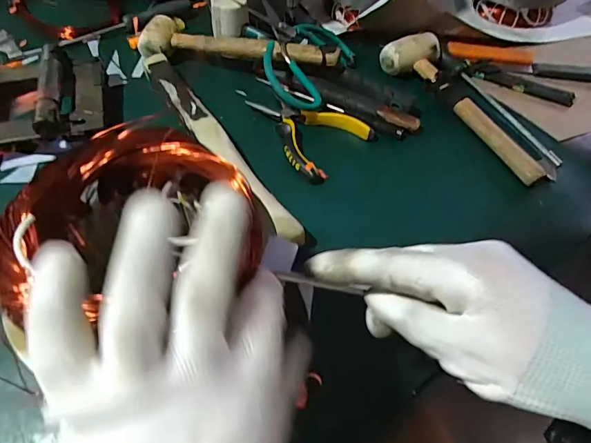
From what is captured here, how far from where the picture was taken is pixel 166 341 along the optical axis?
0.15 metres

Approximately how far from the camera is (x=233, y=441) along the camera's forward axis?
0.15 m

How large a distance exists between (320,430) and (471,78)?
1.749 feet

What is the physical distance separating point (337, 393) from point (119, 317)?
0.51 metres

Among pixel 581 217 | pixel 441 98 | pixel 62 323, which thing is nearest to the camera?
pixel 62 323

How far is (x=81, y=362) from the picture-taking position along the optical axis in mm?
148

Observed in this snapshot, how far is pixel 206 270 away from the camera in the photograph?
158mm

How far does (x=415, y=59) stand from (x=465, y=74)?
0.259ft

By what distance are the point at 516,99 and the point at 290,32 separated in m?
0.32

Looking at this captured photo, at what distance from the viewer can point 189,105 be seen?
1.532ft

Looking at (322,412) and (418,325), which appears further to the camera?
(322,412)

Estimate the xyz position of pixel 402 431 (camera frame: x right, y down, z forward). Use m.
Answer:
(0.139, 0.275, 0.536)

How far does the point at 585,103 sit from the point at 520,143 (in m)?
0.18

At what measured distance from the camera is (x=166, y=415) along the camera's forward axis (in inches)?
5.80

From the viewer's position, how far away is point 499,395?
0.636 feet

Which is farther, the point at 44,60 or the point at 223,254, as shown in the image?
the point at 44,60

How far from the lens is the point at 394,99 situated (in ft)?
1.64

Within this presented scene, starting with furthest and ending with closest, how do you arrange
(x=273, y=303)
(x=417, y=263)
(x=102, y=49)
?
(x=102, y=49), (x=417, y=263), (x=273, y=303)

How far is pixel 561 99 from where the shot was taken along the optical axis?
0.54m

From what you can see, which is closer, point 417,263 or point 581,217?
point 417,263

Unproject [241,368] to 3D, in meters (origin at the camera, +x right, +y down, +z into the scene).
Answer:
(-0.021, 0.058, 0.162)

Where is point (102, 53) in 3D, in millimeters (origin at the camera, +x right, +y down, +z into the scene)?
(-265, -231, 563)

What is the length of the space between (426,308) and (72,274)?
162 mm
